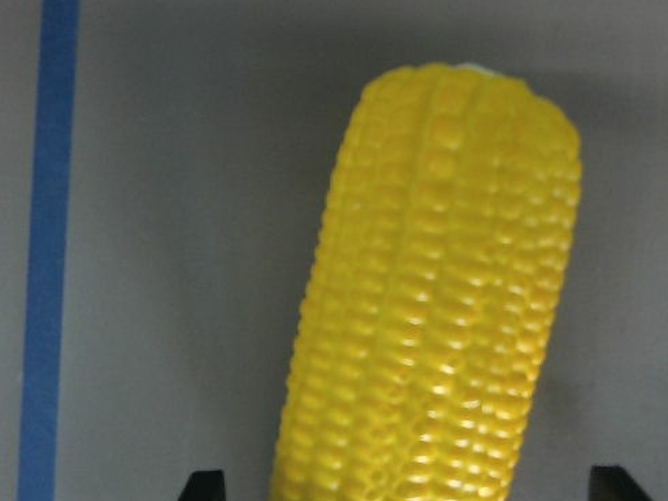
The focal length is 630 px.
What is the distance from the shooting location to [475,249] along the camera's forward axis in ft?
0.374

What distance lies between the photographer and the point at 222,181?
163 millimetres

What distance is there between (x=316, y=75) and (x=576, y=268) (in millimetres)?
82

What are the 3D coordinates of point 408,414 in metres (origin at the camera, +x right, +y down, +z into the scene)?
(0.014, 0.030, 0.116)

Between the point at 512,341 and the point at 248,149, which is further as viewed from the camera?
the point at 248,149

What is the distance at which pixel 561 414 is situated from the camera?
15.7cm

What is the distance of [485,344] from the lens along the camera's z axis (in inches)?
4.53

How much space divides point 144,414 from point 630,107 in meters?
0.146

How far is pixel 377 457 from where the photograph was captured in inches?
4.57

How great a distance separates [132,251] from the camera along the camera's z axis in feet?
0.542

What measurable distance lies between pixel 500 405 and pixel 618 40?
9.8cm

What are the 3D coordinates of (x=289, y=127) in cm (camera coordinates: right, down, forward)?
(-1.1, -3.1, 16.2)

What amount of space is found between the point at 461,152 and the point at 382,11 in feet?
0.208

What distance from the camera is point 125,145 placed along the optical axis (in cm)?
16.5

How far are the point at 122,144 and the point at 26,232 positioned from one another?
0.034 meters

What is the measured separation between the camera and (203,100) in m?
0.164

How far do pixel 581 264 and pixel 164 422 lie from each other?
0.113 m

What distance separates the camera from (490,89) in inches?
4.63

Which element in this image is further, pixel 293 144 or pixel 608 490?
pixel 293 144

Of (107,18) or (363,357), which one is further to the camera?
(107,18)

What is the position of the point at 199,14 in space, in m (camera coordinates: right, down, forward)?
(-0.034, -0.060, 0.164)
